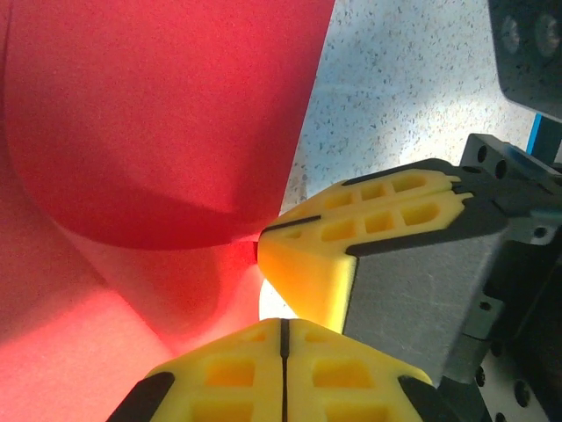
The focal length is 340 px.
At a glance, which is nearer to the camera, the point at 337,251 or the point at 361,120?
the point at 337,251

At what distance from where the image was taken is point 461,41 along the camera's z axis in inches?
8.81

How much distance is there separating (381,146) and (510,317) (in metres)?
0.11

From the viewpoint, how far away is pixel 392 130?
19.2 centimetres

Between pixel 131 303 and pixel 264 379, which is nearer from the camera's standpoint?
pixel 264 379

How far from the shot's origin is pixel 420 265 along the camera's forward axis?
0.09 metres

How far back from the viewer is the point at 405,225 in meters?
0.09

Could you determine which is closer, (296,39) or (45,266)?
(45,266)

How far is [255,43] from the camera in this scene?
0.11m

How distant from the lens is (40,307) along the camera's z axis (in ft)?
0.29

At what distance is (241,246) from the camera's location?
134 millimetres

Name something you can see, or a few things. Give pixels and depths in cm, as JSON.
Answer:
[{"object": "red sheet", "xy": [149, 123], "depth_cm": 9.6}]

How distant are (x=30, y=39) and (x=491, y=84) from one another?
0.32 m

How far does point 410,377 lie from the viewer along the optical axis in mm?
62

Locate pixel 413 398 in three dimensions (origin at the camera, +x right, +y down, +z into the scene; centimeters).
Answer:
(2.2, 3.1, 5.6)

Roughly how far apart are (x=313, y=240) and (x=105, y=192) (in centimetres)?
6.0

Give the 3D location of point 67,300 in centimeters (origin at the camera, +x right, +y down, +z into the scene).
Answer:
(-5.9, 2.5, 9.3)

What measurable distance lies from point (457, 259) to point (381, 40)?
0.12 metres
